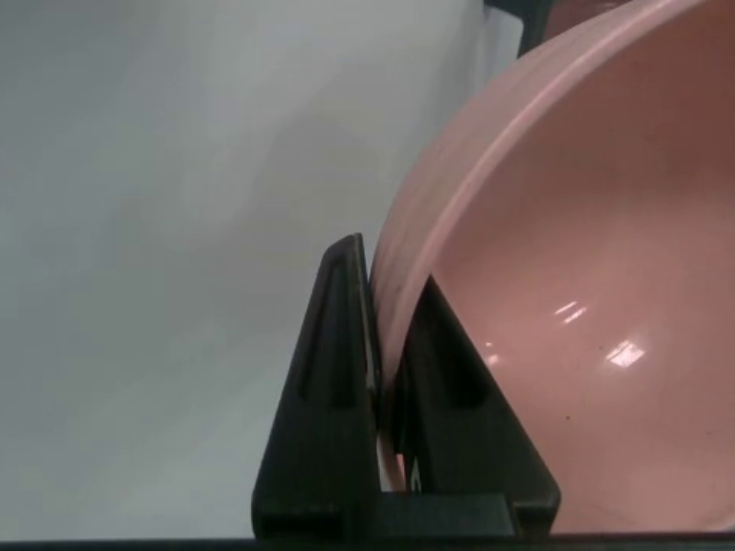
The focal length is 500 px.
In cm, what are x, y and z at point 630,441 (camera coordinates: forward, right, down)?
(15.5, 7.9, 5.1)

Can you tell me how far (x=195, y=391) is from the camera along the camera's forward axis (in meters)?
0.21

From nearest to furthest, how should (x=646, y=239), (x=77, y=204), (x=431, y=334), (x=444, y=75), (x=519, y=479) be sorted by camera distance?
(x=519, y=479), (x=431, y=334), (x=77, y=204), (x=646, y=239), (x=444, y=75)

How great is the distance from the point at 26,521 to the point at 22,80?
15.7cm

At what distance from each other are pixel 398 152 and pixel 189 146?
10.5 cm

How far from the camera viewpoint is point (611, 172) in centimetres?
13.9

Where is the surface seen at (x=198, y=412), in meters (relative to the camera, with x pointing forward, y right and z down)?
(0.219, -0.077, 0.062)

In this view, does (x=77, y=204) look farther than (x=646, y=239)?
No

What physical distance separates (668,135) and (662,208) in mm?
24

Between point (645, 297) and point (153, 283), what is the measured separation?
152 millimetres

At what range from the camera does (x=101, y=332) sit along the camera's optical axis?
14.8cm

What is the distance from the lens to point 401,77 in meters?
0.18

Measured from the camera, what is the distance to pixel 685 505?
5.78 inches

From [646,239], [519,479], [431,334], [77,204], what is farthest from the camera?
[646,239]

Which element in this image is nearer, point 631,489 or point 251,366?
point 631,489

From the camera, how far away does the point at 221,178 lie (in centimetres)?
14.8

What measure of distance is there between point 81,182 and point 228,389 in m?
0.12

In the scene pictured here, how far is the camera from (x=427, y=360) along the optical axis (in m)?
0.08

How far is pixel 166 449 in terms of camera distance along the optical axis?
0.22m

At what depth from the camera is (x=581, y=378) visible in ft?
0.52

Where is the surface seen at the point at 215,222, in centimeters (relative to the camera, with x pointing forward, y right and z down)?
(15.6, -4.9, -1.7)

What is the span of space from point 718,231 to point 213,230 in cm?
14.9

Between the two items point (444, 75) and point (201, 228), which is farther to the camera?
point (444, 75)
